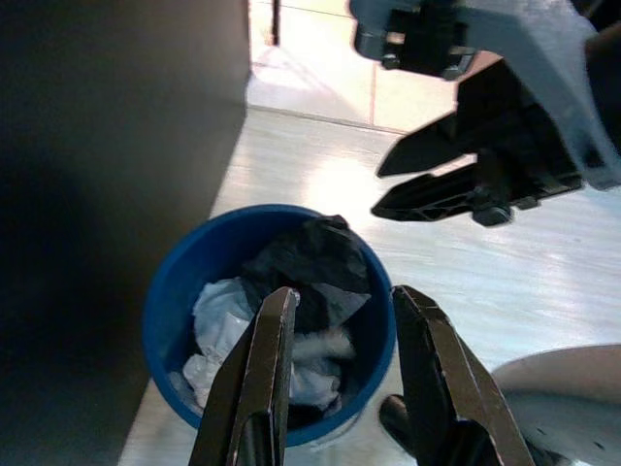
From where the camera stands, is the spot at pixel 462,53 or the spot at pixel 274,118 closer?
The spot at pixel 462,53
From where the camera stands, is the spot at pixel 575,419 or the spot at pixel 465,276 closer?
The spot at pixel 575,419
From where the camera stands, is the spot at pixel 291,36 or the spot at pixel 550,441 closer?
The spot at pixel 550,441
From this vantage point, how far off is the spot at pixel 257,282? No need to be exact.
52cm
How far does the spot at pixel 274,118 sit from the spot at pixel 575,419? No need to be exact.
85cm
